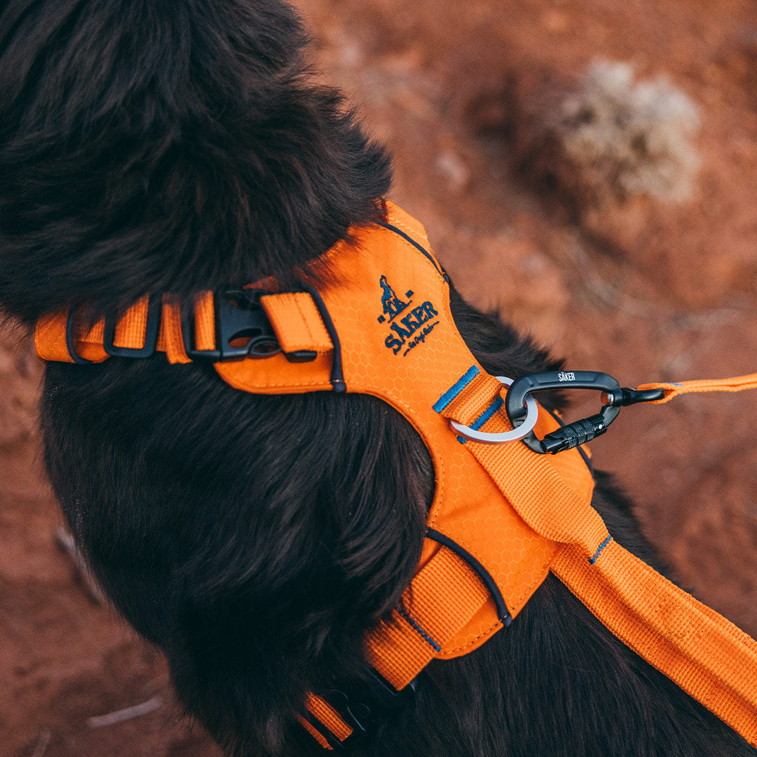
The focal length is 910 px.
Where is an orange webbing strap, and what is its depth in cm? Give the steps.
Position in the image: (413, 631)
Opposite edges: (315, 737), (471, 568)
Apparent size = sqrt((471 - 315)^2 + (737 - 568)^2) = 230 px
Physical size: about 11.5 cm
Distance = focal length * physical size / apparent size = 910 * 11.5 / 230 = 45.5 cm
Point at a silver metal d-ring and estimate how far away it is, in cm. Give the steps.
Position in the image: (503, 434)
Opposite edges: (462, 437), (538, 412)
Apparent size = sqrt((538 - 462)^2 + (437 - 412)^2) = 80 px
Physical size: about 4.0 cm
Distance = focal length * physical size / apparent size = 910 * 4.0 / 80 = 45.5 cm
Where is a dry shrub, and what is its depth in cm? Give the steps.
Position in the image: (625, 138)
Opposite edges: (554, 112), (698, 165)
Apparent size = sqrt((698 - 554)^2 + (165 - 112)^2) = 153 px
Physical size: about 21.9 cm
Distance = focal length * physical size / apparent size = 910 * 21.9 / 153 = 130.3 cm
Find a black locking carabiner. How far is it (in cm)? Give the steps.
Position in the image: (576, 427)
Opposite edges: (508, 413), (664, 395)
Apparent size = sqrt((664 - 508)^2 + (413 - 395)^2) = 157 px
Physical size: about 8.3 cm
Distance = focal length * physical size / apparent size = 910 * 8.3 / 157 = 48.1 cm
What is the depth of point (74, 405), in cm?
46.8
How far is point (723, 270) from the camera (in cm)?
128.5
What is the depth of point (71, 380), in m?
0.47
